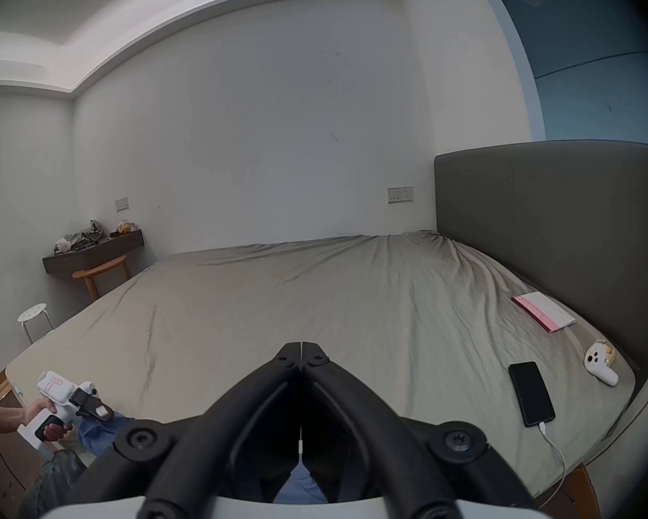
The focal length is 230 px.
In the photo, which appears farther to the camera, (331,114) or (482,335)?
(331,114)

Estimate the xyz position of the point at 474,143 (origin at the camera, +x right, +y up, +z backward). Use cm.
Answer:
(78.1, 56.7, -91.6)

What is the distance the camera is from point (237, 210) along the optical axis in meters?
1.45

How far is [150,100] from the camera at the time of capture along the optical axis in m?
1.15

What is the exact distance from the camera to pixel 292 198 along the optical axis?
1430mm

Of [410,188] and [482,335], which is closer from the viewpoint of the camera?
[482,335]

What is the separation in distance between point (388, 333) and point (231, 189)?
1322 millimetres

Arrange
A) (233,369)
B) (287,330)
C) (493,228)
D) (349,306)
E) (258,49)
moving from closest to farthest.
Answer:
(233,369) → (287,330) → (349,306) → (493,228) → (258,49)

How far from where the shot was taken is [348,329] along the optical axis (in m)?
0.60

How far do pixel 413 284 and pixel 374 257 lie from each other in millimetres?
334

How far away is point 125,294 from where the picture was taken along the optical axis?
0.87m

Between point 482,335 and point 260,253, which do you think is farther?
point 260,253

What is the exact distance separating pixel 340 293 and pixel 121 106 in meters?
2.28

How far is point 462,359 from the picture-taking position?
437 millimetres

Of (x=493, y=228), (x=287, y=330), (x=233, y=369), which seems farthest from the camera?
(x=493, y=228)

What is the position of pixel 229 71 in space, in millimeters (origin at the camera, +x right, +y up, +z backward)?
(-616, 1284, -1128)

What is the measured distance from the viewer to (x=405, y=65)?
3.681 ft

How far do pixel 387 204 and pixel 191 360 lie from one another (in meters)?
1.36

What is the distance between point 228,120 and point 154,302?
1211 millimetres

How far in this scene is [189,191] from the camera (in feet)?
4.59

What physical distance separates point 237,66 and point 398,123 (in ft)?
3.81

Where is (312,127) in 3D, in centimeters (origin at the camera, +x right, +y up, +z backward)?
(-5.6, 82.1, -128.3)

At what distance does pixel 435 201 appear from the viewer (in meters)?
1.42
